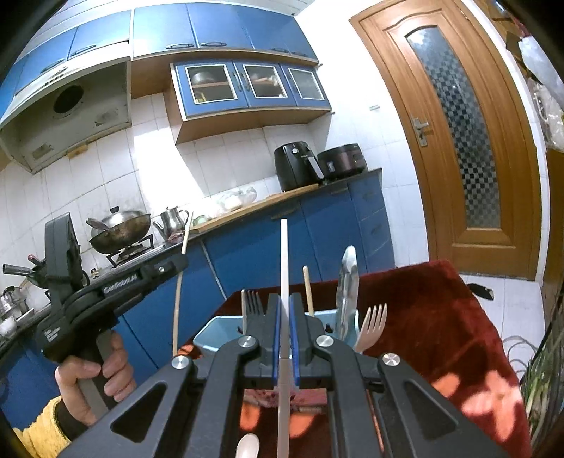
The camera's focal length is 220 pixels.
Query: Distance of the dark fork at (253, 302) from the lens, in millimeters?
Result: Relative to the camera, the dark fork at (253, 302) sits at a depth of 241 mm.
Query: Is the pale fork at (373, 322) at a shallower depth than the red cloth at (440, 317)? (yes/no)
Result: yes
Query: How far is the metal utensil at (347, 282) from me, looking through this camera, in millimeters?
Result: The distance between the lens and the metal utensil at (347, 282) is 200 mm.
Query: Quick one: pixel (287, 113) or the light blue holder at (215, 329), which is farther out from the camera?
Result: In terms of distance to the camera, between the light blue holder at (215, 329) and pixel (287, 113) the larger belongs to pixel (287, 113).
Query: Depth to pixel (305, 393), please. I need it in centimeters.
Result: Measured from the camera, pixel (305, 393) is 18.7 cm away.
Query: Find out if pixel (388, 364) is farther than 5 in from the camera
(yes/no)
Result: no
